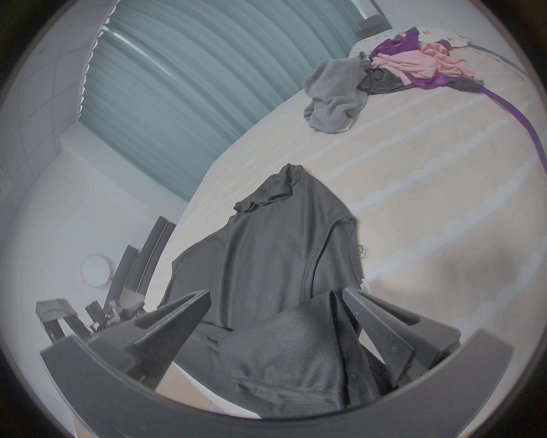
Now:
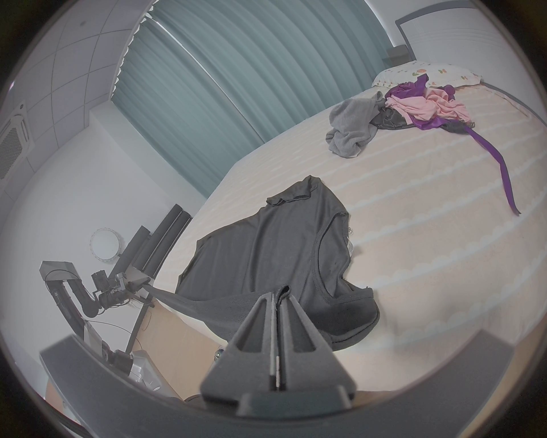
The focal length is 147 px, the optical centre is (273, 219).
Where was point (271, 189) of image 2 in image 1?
[244, 189]
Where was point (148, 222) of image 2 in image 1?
[134, 240]
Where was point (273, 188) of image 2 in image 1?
[246, 186]
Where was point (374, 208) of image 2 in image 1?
[397, 204]
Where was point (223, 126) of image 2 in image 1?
[194, 126]
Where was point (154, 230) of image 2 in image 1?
[141, 247]
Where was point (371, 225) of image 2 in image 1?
[398, 237]
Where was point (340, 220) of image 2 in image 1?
[343, 233]
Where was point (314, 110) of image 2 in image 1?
[289, 95]
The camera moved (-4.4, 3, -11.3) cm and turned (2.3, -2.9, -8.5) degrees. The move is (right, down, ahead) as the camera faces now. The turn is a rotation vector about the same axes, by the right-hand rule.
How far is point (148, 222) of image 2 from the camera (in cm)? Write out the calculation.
In image 1: (134, 240)
Lens distortion: too large to triangulate
Depth ≈ 184.2 cm
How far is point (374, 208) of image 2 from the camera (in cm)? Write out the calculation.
In image 1: (397, 204)
Lens distortion: too large to triangulate
Depth ≈ 23.6 cm
